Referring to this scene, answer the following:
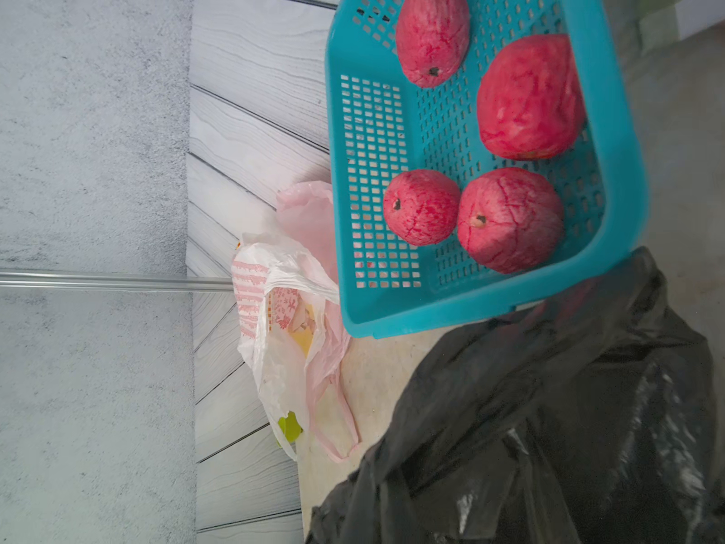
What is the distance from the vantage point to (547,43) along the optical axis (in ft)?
0.555

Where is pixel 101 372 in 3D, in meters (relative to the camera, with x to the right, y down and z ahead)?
(-0.557, 0.202, 0.681)

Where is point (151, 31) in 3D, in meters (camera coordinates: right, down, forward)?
(-0.256, -0.274, 0.406)

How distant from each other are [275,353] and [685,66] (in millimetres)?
536

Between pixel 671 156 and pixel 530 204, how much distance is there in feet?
0.263

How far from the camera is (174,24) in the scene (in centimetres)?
40.2

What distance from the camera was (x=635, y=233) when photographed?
0.112m

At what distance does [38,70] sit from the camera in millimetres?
415

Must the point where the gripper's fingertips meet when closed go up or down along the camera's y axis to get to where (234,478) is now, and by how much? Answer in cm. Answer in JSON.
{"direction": "down", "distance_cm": 39.2}

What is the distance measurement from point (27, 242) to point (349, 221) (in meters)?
0.675

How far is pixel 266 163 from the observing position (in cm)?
56.3

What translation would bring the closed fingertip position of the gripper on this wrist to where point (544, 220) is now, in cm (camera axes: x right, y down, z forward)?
(10.8, -8.5, 9.4)

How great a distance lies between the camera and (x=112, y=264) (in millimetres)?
722

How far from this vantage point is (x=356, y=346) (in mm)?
499

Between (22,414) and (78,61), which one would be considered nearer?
(78,61)

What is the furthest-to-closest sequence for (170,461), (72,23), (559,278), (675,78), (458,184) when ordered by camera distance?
1. (170,461)
2. (72,23)
3. (458,184)
4. (675,78)
5. (559,278)

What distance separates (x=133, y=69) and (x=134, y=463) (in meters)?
0.672

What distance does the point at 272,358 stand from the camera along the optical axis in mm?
507

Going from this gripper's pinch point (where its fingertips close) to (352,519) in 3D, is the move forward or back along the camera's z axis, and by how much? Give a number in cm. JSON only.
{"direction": "back", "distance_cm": 2.7}

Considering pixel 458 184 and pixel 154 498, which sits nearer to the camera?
pixel 458 184

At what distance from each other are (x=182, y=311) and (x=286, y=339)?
0.411 meters

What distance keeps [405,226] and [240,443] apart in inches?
27.89

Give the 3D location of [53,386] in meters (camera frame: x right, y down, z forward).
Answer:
(-0.611, 0.213, 0.635)

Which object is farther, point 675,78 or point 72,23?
point 72,23

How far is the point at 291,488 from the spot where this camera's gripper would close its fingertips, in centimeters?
81.2

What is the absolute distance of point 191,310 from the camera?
82.0 centimetres

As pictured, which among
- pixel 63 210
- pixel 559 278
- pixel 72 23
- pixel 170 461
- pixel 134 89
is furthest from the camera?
pixel 170 461
